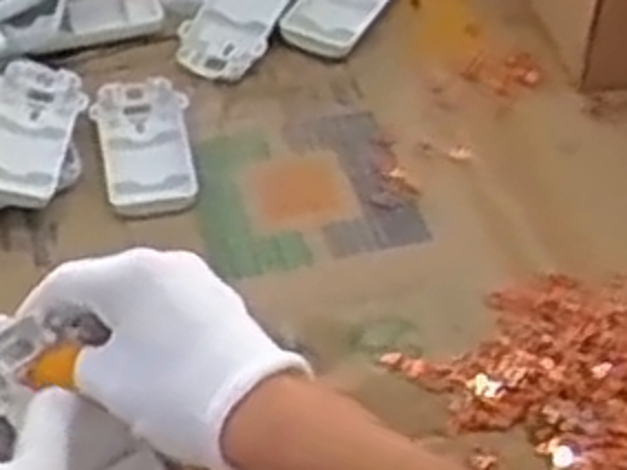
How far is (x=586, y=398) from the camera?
0.638 m

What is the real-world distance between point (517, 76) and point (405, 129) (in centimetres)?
7.7

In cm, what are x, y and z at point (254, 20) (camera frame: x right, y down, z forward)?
(-3.3, -12.0, 79.0)

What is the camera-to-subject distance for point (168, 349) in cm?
54.0

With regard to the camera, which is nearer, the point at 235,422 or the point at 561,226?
the point at 235,422

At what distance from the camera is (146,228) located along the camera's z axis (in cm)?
70.2

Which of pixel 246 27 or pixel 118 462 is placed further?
pixel 246 27

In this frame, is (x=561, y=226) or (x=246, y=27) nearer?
(x=561, y=226)

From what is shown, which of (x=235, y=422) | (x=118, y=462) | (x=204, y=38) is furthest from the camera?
(x=204, y=38)

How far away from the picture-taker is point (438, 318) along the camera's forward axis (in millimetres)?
666

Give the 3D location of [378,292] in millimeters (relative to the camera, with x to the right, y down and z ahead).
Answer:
(30, 27, 674)

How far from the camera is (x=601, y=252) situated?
2.296 feet

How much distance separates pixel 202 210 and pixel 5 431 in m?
0.176

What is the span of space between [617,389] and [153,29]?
1.085ft

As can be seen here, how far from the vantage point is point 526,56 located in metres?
0.783

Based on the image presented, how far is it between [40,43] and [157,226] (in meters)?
0.145

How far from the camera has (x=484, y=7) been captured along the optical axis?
806mm

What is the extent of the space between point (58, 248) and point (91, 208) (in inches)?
1.07

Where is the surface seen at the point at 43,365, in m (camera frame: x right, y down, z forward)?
(-0.114, 0.055, 0.588)

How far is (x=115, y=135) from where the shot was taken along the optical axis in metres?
0.737

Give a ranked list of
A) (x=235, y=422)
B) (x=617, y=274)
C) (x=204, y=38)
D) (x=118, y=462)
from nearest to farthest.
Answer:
1. (x=235, y=422)
2. (x=118, y=462)
3. (x=617, y=274)
4. (x=204, y=38)

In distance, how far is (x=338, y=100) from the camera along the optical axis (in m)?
0.765

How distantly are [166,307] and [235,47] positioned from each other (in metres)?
0.270
